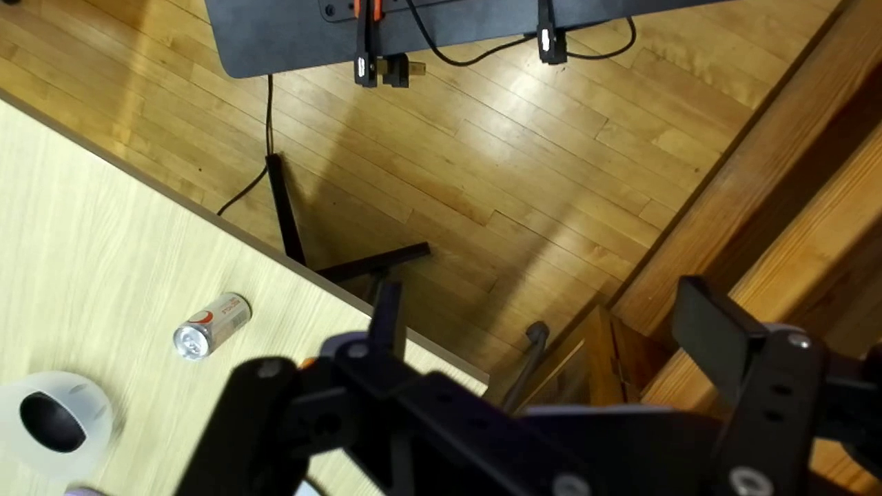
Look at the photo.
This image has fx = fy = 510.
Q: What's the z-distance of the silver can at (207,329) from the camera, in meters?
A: 0.67 meters or so.
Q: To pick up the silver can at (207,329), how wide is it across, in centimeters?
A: 5 centimeters or so.
